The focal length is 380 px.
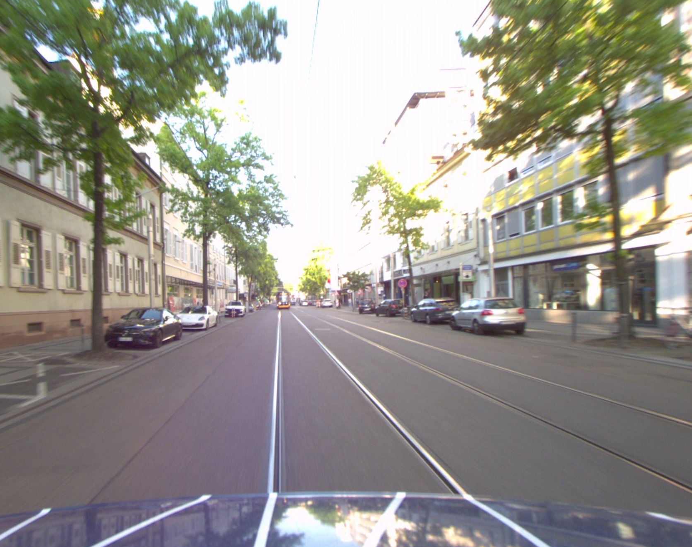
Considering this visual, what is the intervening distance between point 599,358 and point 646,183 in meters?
8.72

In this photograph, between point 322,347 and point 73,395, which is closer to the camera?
point 73,395

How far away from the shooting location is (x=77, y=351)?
11355 mm

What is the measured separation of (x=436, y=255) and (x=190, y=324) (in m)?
22.7

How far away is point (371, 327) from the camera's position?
2105 cm

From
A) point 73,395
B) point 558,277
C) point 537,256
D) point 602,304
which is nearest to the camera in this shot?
point 73,395

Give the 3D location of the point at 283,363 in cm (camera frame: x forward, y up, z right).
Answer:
(979, -239, -173)

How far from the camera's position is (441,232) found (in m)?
33.9

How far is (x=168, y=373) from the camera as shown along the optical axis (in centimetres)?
844

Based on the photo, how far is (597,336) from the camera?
1500 cm

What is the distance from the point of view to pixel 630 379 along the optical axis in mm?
8250

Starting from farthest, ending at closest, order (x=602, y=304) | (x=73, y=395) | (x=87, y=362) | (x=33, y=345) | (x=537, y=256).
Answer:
1. (x=537, y=256)
2. (x=602, y=304)
3. (x=33, y=345)
4. (x=87, y=362)
5. (x=73, y=395)

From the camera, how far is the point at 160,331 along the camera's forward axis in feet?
41.6

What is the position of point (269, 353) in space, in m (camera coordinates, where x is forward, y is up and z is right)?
(11.29, -2.49, -2.46)

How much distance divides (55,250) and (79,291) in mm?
2556

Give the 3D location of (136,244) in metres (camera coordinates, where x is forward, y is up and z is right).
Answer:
(23.00, 1.95, -13.96)

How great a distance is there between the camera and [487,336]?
1673cm

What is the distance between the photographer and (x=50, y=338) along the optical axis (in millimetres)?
13056

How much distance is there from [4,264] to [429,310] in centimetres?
1973

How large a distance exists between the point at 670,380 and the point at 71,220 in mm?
20300

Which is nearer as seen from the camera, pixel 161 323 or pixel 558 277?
pixel 161 323

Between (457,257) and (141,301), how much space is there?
76.3ft
